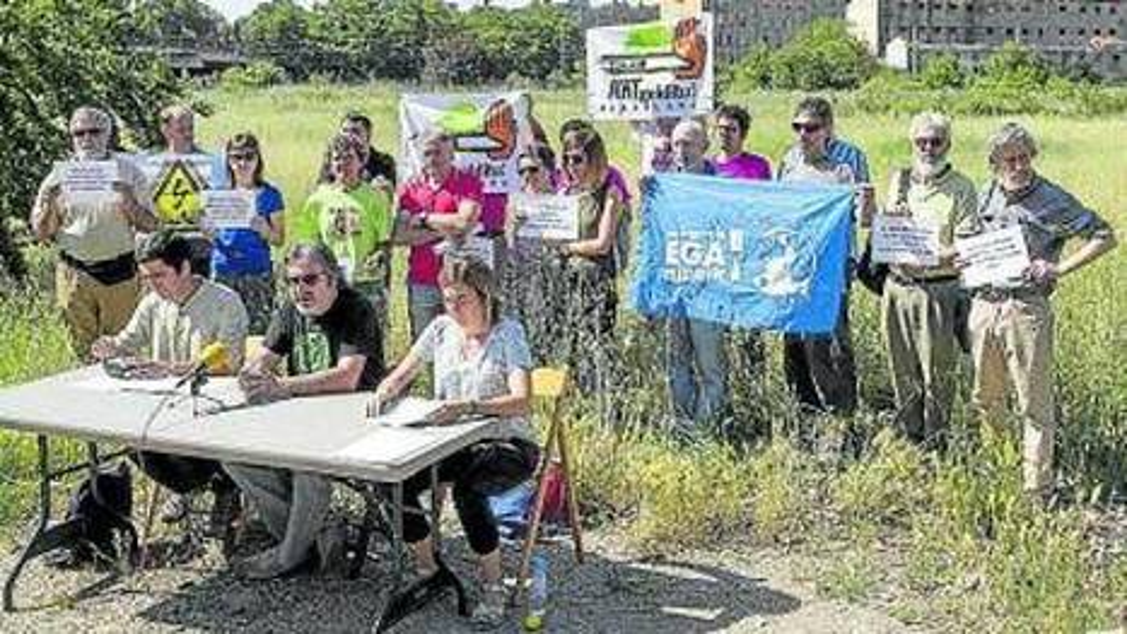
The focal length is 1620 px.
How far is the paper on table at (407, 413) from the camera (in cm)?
600.0
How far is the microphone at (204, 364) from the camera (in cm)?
646.1
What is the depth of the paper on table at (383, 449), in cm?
561.7
